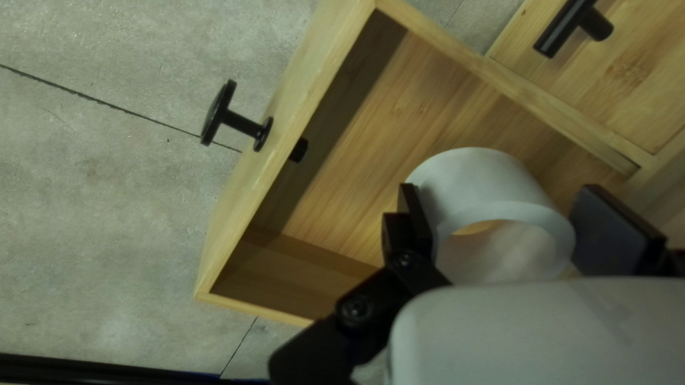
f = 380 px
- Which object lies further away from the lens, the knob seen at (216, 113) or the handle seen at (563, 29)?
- The handle lies farther out.
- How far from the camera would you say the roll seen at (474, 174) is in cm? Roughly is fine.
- Looks like 15 centimetres.
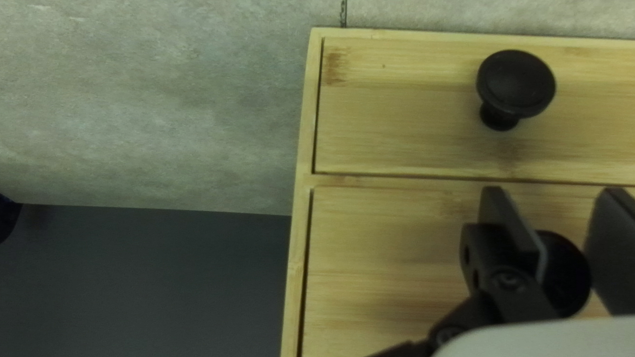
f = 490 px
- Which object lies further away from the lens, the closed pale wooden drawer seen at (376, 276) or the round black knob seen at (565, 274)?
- The closed pale wooden drawer lies farther out.
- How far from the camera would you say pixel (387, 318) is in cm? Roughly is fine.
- Looks like 16 centimetres.
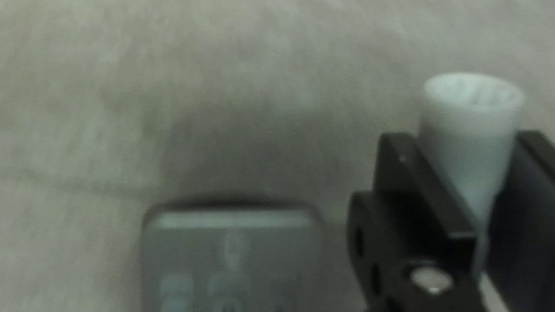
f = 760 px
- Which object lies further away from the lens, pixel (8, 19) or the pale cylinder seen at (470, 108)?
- Pixel (8, 19) lies farther out.
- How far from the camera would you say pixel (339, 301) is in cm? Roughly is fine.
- Looks like 24 centimetres.
